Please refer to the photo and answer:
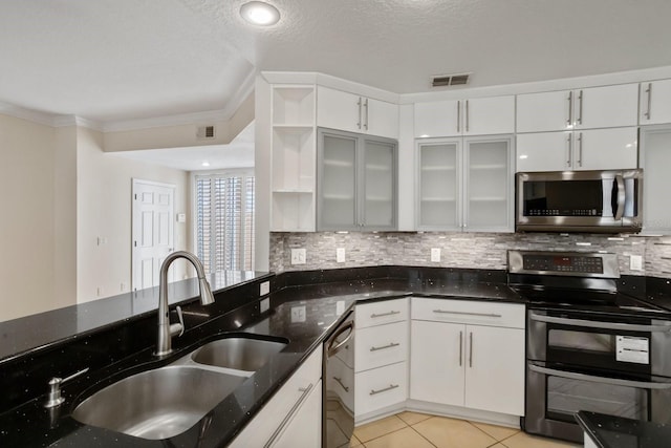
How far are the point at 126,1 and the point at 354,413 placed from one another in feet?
9.56

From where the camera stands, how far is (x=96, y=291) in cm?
443

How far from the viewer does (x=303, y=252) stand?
9.03 feet

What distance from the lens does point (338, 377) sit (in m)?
1.74

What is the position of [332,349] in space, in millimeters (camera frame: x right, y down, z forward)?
(-13, 639, 1679)

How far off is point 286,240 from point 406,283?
1082 mm

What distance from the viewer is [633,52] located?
2127 millimetres

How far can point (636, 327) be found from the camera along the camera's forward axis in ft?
6.57

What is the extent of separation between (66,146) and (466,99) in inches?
186

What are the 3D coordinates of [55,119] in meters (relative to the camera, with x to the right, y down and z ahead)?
(-3.53, -1.32, 4.16)

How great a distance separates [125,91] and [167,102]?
16.0 inches

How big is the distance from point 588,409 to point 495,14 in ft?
7.87

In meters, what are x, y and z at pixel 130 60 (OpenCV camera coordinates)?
(-1.66, -1.33, 2.68)

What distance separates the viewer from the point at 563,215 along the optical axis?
2.45m

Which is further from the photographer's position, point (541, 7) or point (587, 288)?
point (587, 288)

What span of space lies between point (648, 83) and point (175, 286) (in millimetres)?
3434

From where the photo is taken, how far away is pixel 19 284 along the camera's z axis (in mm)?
3949

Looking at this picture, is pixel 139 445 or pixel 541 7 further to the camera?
pixel 541 7

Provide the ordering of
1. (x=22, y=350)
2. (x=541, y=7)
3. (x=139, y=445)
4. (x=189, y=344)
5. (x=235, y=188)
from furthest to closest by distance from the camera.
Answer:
(x=235, y=188)
(x=541, y=7)
(x=189, y=344)
(x=22, y=350)
(x=139, y=445)

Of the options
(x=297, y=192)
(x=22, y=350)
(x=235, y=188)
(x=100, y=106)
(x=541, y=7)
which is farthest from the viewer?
(x=235, y=188)

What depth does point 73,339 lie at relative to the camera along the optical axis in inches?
40.1

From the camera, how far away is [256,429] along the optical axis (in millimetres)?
922

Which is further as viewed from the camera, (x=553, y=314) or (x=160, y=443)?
(x=553, y=314)
